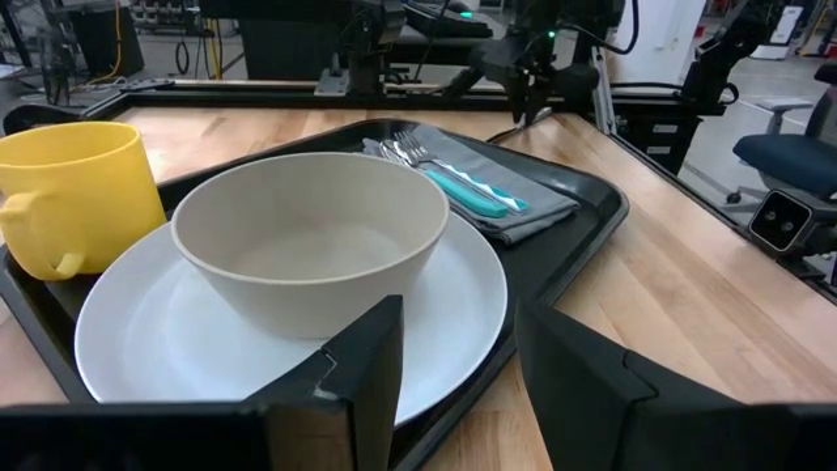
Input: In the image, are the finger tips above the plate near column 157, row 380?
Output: Yes
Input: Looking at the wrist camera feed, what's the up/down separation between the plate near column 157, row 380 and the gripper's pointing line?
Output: Down by 9.2 centimeters
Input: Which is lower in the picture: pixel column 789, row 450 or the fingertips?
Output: Pixel column 789, row 450
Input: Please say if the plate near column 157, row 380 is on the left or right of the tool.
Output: Left
